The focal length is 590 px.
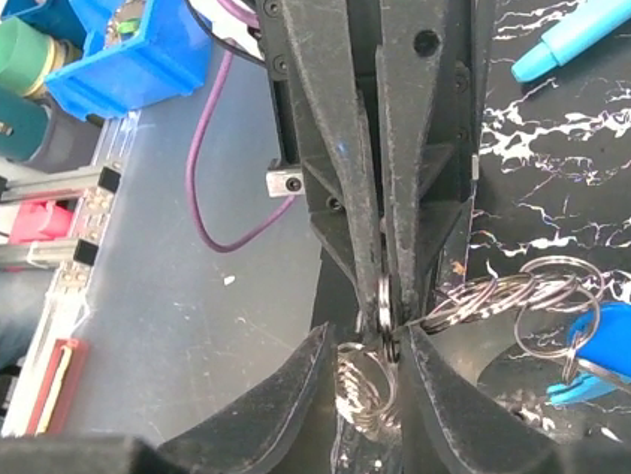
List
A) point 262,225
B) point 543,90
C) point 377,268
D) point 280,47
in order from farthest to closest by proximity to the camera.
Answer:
point 262,225, point 543,90, point 280,47, point 377,268

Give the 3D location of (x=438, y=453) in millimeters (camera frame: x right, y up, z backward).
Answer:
(15, -27, -70)

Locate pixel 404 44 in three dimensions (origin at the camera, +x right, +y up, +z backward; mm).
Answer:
(25, 55, -167)

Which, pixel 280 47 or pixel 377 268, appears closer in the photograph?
pixel 377 268

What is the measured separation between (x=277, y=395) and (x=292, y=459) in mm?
27

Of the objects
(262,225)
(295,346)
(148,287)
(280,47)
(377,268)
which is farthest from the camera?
(148,287)

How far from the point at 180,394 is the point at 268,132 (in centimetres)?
31.3

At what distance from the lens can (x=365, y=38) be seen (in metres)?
0.173

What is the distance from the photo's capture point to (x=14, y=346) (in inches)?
38.29

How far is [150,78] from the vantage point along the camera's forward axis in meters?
0.812

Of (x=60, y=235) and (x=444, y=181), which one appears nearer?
(x=444, y=181)

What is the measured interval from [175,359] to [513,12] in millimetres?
504

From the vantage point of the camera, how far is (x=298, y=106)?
0.654 feet

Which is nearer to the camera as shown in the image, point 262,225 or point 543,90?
point 543,90

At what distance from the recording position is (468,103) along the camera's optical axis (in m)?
0.198

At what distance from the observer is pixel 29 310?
92.7 centimetres

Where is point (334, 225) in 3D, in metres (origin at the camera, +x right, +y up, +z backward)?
(0.007, 0.004, -0.204)

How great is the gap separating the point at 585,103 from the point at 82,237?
672 mm

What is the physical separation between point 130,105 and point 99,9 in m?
0.149

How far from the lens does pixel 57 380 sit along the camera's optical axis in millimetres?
708

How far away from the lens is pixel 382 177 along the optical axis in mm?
161

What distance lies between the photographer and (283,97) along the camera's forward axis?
0.215 m

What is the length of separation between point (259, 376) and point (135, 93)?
0.479 m
